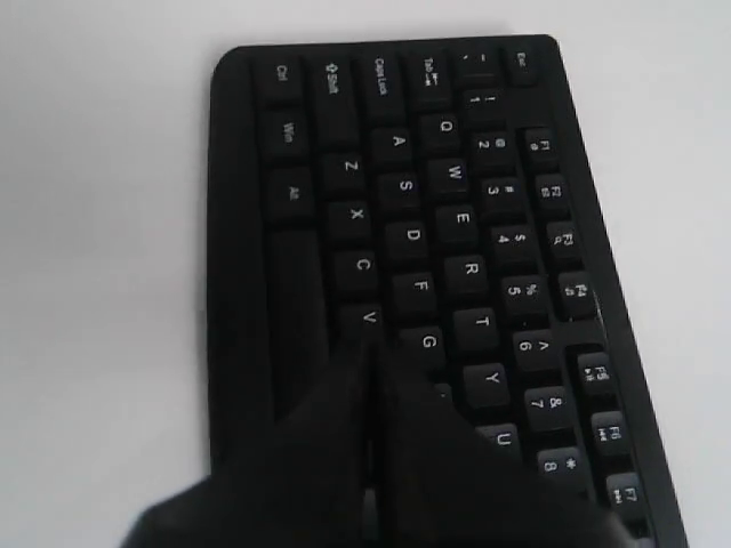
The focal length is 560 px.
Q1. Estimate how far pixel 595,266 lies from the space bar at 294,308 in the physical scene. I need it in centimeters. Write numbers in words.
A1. Eleven centimetres

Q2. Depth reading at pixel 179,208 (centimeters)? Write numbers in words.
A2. Twenty-one centimetres

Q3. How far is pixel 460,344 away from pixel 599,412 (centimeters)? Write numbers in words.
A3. Five centimetres

